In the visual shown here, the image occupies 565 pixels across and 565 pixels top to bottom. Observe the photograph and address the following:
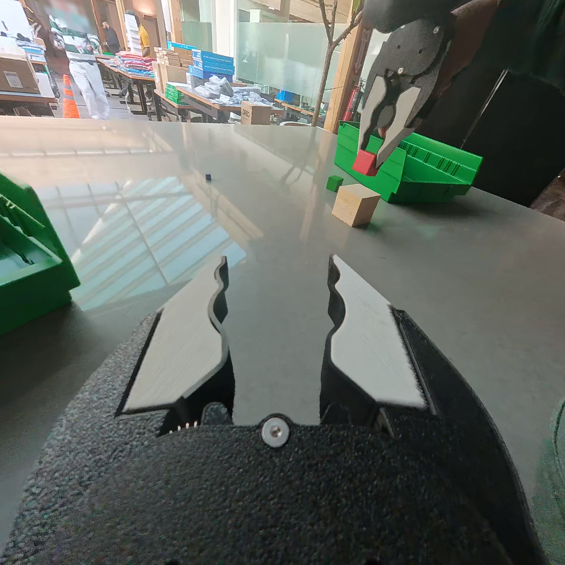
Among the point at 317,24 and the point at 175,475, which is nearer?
the point at 175,475

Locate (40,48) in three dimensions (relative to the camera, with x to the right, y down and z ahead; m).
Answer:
(-4.400, -4.256, 4.315)

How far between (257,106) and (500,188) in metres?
2.78

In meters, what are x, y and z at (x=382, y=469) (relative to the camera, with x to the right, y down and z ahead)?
(0.020, 0.037, 0.047)

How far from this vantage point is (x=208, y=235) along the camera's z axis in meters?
0.33

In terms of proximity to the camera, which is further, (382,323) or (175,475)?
(382,323)

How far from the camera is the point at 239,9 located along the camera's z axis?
14.901ft

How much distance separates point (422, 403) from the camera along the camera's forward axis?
0.06 metres

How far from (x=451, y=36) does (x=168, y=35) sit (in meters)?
7.10

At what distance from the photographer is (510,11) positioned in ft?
0.85

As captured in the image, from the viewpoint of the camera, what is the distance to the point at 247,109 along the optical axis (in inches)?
86.50

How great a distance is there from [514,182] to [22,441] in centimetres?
390.2

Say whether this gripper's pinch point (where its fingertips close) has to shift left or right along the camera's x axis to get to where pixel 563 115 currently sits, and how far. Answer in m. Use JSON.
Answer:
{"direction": "right", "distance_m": 2.633}

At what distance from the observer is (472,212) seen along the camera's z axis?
544 mm

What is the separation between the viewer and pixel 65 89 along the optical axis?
3.62 metres

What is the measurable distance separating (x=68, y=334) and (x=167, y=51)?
4.46m

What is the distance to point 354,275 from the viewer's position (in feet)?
0.38

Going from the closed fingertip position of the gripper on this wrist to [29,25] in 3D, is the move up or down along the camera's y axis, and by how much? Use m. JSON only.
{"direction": "up", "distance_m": 4.747}

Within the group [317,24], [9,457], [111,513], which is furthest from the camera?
[317,24]

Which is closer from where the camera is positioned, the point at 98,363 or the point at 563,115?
the point at 98,363

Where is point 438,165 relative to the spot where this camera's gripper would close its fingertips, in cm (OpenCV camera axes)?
(38.9, -27.8, 43.9)

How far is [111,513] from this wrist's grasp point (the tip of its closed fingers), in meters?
0.13

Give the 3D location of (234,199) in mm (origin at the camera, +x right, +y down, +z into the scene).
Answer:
(-86, -149, 424)

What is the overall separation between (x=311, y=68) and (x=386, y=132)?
5263 mm

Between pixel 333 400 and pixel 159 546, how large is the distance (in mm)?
53

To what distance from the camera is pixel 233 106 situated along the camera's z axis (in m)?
2.26

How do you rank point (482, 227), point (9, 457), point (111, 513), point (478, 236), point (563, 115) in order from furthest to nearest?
point (563, 115), point (482, 227), point (478, 236), point (9, 457), point (111, 513)
